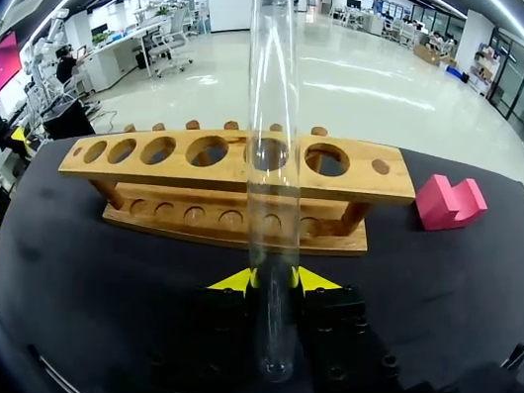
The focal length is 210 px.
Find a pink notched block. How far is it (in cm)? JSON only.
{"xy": [446, 206], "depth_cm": 14.1}
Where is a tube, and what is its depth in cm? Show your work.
Position in the image: (272, 151)
Opposite edges: (247, 187), (299, 187)
Apparent size = 299 - 247 = 52 px
True size ~ 2.1 cm
Depth = focal length * true size / apparent size = 210 * 2.1 / 52 = 8.5 cm
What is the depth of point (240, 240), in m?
0.149
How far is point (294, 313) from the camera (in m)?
0.086
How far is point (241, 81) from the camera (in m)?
1.956
